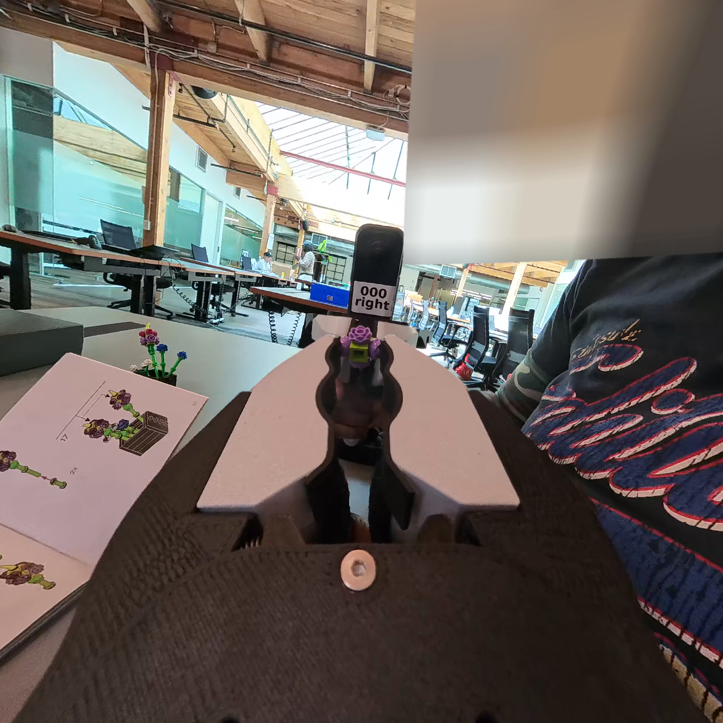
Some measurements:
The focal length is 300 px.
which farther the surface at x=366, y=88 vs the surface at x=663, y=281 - the surface at x=366, y=88
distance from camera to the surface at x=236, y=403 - 9.0 cm
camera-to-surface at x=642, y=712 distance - 3.6 cm
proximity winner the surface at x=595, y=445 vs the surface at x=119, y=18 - the surface at x=595, y=445
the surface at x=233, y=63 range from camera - 340.6 cm
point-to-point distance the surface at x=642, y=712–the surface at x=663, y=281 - 27.9 cm
